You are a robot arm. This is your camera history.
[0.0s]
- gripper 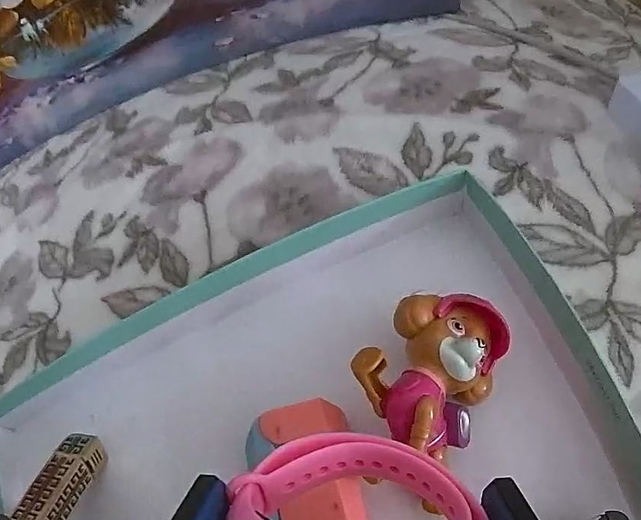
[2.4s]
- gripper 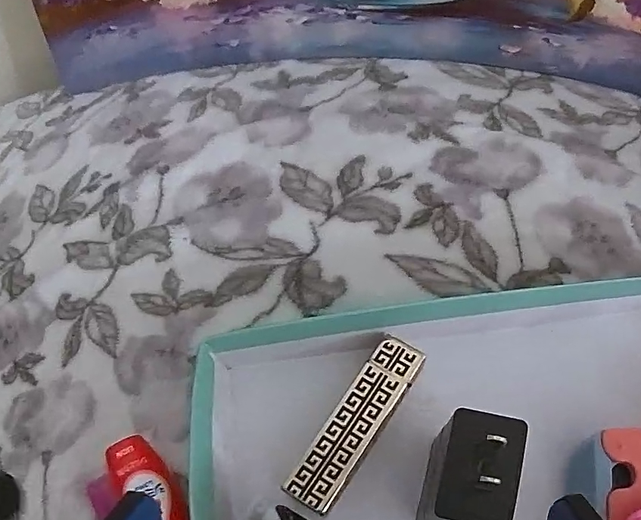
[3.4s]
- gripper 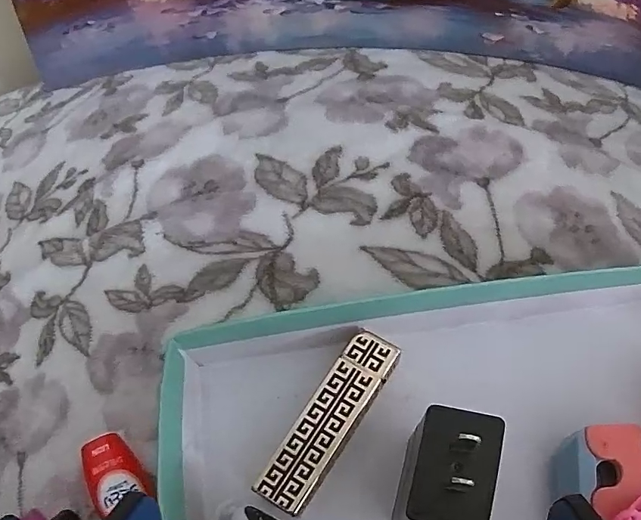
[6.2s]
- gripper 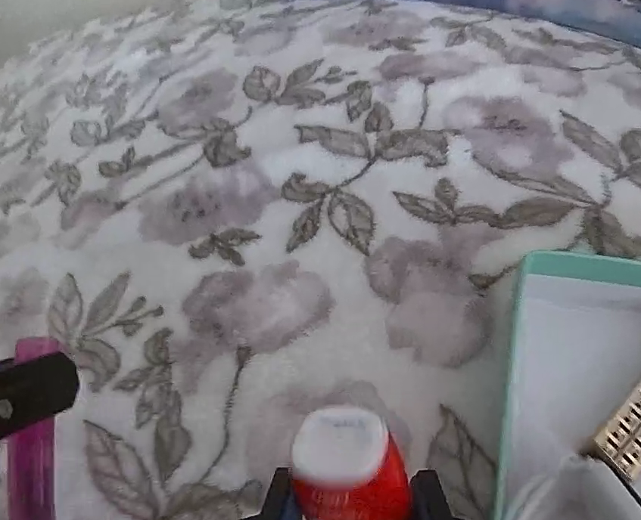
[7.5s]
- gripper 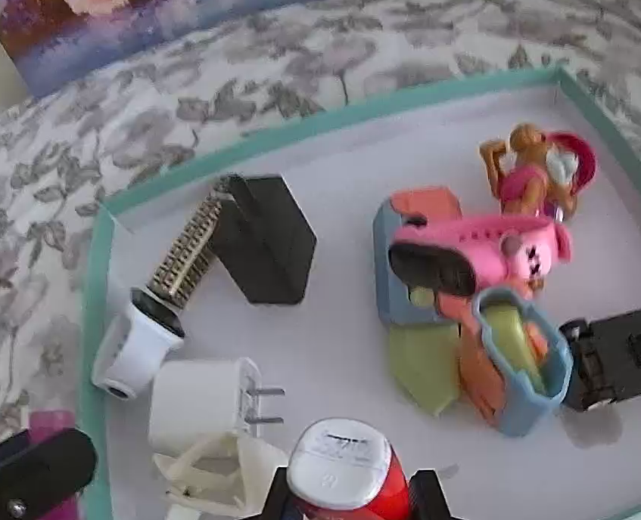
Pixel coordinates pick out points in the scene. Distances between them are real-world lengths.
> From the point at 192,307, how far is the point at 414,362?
0.124 metres
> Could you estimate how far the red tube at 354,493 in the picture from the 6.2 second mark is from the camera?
0.084 metres
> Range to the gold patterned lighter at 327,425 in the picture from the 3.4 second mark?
0.173 metres
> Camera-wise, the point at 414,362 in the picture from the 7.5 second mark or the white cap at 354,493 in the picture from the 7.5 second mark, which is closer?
the white cap at 354,493 in the picture from the 7.5 second mark
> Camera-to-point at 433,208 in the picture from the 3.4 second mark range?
0.249 metres
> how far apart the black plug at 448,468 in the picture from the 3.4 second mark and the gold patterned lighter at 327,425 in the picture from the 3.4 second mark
0.059 metres
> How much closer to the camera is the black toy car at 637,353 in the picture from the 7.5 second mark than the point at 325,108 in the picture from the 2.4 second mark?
0.174 metres
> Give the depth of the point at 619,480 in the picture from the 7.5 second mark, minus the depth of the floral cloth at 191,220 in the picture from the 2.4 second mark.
-0.132 metres
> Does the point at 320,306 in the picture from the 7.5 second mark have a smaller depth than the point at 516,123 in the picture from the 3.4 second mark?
yep
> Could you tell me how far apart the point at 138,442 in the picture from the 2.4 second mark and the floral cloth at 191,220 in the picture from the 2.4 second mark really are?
0.139 metres
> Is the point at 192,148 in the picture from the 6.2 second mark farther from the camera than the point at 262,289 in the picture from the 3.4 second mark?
yep
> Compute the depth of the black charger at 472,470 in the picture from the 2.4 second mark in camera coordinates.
0.130 metres
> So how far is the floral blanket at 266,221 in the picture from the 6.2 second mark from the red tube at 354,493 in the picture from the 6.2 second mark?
0.163 metres
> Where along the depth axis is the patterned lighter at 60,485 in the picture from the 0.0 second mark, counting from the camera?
0.168 metres
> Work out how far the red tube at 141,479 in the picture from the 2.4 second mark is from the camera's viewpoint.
0.174 metres
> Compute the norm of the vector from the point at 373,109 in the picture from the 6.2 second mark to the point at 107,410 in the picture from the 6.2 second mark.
0.215 metres
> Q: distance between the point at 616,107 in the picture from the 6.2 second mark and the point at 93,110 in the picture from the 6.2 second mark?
0.391 metres
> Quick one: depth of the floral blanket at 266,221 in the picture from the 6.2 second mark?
0.230 metres
